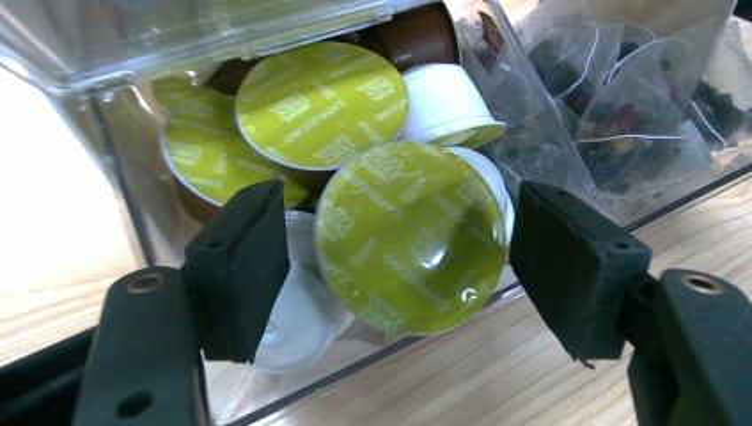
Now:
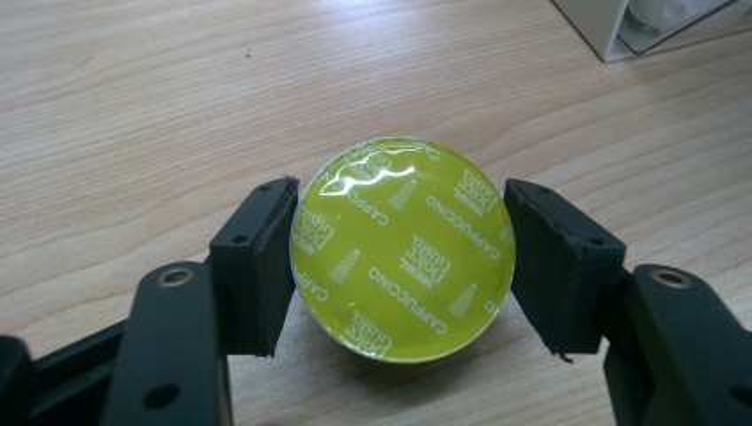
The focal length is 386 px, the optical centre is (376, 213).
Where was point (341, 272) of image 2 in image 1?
moved
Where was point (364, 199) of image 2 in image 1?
moved
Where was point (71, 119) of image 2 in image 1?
out of view
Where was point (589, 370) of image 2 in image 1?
out of view
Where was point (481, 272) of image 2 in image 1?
moved
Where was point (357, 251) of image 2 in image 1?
moved
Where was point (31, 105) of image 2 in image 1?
out of view
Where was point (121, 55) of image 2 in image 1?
out of view
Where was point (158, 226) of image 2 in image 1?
out of view
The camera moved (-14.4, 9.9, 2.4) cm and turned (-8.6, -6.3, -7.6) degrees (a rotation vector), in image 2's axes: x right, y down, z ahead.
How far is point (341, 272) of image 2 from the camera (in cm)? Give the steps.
Same point in image 1: it moved, so can't triangulate
Depth ≈ 7.9 cm
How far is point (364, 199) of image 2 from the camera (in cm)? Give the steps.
Same point in image 1: it moved, so can't triangulate
Depth ≈ 8.2 cm
